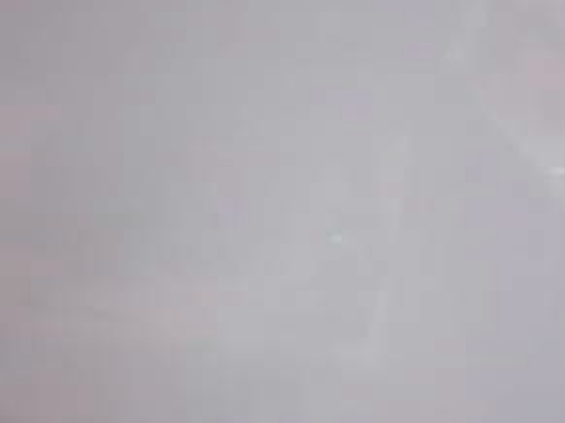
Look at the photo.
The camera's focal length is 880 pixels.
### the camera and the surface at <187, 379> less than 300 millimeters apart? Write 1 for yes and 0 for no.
0

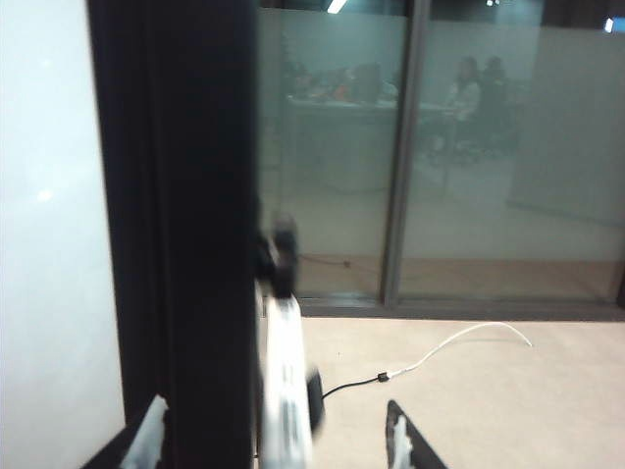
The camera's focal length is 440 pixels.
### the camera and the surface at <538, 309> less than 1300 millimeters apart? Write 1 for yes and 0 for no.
0

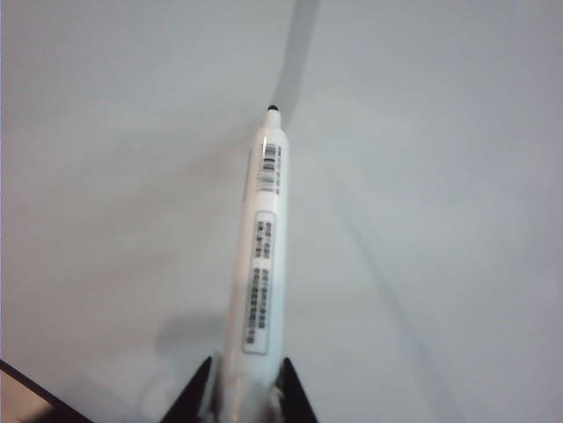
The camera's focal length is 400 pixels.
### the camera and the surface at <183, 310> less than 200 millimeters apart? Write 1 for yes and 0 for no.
0

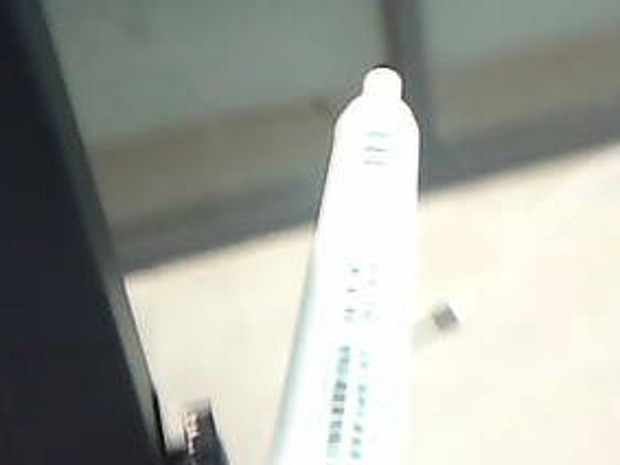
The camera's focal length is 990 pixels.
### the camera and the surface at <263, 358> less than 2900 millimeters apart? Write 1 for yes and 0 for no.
1

